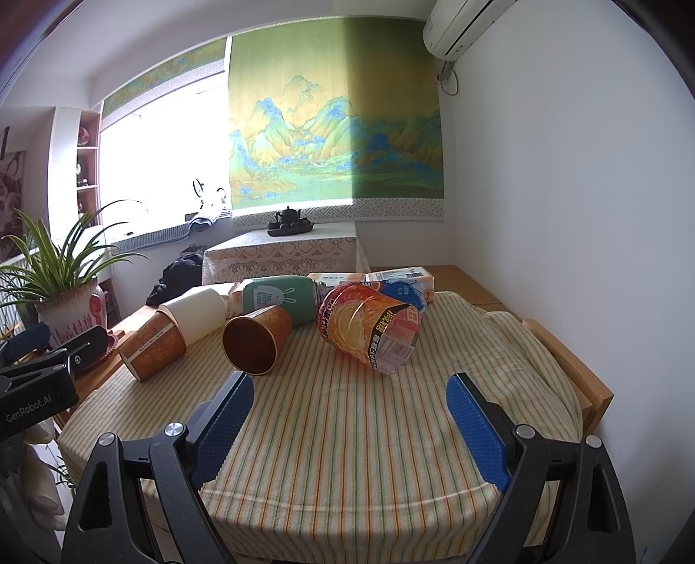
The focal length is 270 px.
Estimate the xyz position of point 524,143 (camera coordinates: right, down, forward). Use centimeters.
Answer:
(74.4, -66.9, 80.8)

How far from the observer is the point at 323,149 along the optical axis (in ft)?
5.133

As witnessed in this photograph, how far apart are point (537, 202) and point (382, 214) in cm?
106.9

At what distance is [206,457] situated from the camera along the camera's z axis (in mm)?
64

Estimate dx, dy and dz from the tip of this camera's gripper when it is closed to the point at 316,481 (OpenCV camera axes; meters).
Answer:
(-0.026, 0.102, 0.042)

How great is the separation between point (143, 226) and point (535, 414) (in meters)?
3.374

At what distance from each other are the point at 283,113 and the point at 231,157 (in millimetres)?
484

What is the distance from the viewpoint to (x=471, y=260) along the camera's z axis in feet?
5.135

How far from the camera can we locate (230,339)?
301mm

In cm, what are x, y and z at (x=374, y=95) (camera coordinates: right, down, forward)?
(17.2, -137.6, 140.2)

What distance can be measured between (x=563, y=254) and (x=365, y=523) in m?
1.009

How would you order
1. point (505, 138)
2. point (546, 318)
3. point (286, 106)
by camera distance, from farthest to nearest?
point (286, 106)
point (505, 138)
point (546, 318)

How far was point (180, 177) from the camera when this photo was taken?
2.192 meters

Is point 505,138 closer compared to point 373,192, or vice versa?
point 505,138

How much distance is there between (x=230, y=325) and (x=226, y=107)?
195.6cm

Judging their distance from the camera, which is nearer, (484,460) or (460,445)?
(484,460)

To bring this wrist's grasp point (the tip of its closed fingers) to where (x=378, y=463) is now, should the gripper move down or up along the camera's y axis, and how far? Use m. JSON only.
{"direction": "down", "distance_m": 0.094}

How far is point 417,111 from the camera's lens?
56.72 inches

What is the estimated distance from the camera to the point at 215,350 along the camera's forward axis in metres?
0.350

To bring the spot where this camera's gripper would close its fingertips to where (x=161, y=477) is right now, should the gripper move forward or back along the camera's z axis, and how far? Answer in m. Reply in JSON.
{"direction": "back", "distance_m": 0.086}

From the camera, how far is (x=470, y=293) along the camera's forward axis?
134.1cm

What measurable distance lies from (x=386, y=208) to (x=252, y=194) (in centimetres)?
93.5

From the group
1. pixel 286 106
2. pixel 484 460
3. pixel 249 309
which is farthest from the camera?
pixel 286 106

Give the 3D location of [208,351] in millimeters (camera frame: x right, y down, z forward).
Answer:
(-205, 74, 348)

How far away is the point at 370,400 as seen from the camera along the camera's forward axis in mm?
257

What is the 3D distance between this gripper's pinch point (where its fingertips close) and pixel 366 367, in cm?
18.8

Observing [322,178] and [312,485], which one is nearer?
[312,485]
